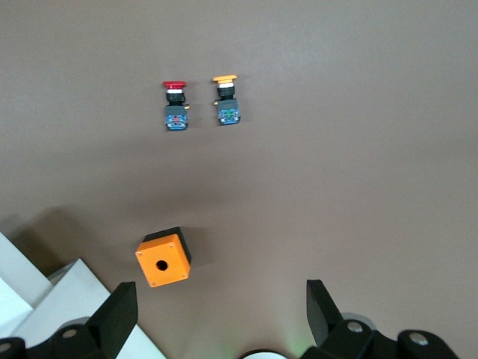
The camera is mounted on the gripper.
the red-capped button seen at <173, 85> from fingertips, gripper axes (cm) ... left 9.2 / up 17.5 / forward 31.6
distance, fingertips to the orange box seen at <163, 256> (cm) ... 37.1
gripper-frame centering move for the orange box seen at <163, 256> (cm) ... left 12.2 / down 11.1
